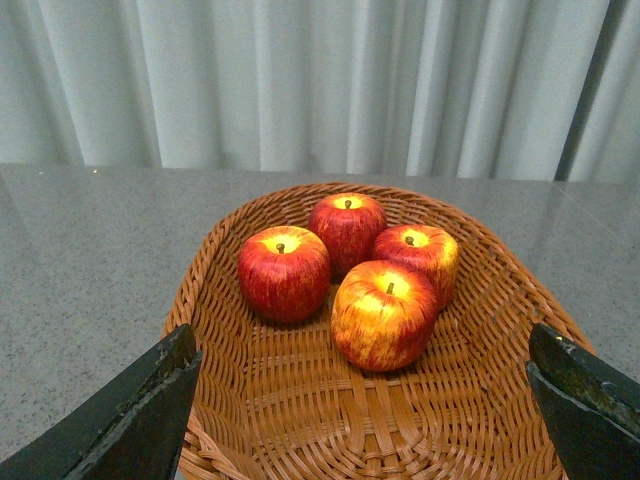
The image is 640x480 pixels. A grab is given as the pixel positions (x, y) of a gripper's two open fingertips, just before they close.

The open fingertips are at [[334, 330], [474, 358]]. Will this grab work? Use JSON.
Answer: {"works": false, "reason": "slips"}

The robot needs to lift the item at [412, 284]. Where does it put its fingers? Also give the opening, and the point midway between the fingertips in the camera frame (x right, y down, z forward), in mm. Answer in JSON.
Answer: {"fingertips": [[322, 302], [449, 333]], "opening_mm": 87, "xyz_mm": [43, 48, 269]}

